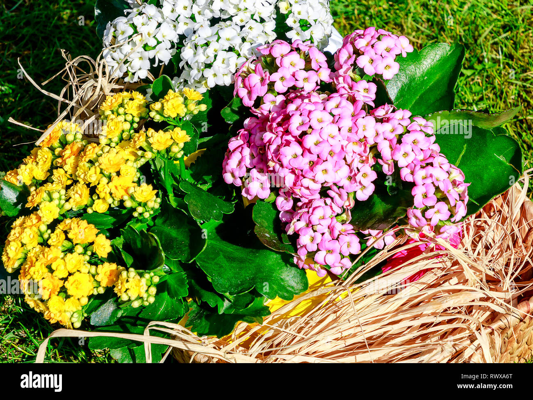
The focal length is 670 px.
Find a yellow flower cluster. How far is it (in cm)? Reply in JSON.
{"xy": [177, 105], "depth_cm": 37.8}
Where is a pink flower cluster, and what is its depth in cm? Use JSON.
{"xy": [333, 153], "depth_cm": 36.0}
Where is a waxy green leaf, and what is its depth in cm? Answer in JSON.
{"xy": [247, 262], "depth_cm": 41.4}
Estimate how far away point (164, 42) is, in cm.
40.9
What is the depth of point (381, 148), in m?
0.37
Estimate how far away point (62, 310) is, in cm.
36.0
